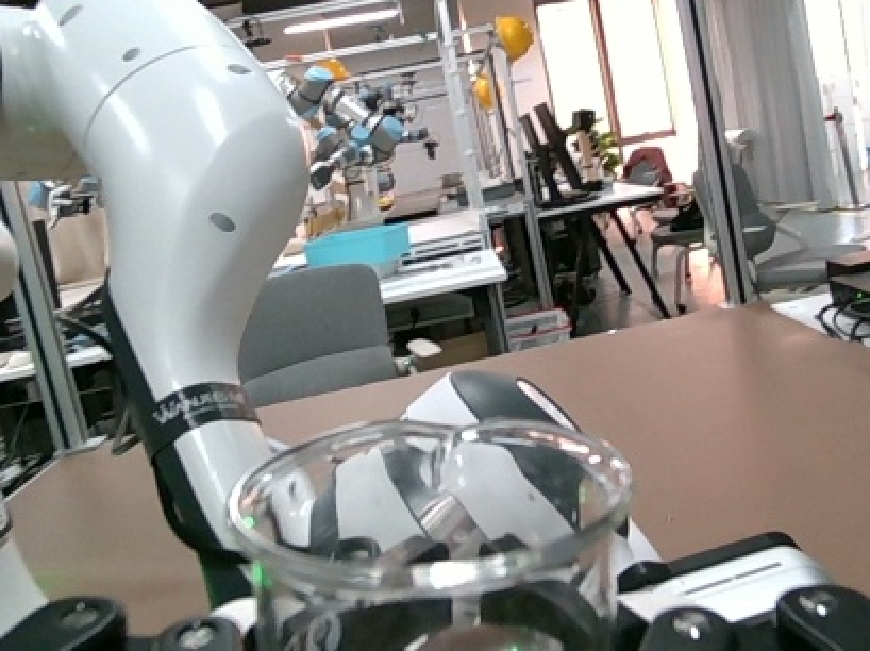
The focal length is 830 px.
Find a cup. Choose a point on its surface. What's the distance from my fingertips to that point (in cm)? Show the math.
Where the fingertips would meet: at (471, 545), depth ≈ 16.4 cm
Cup: at (432, 573), depth ≈ 10.2 cm
Ahead = object depth − fingertip depth = 10.2 − 16.4 = -6.2 cm
Right of the fingertips ≈ -0.1 cm
Down from the fingertips ≈ -1.9 cm
Distance = √(ahead² + right² + down²) = √((-6.2)² + (-0.1)² + (-1.9)²) = 6.5 cm
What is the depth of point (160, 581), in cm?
80.4
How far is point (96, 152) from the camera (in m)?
0.45
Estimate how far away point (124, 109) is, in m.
0.45
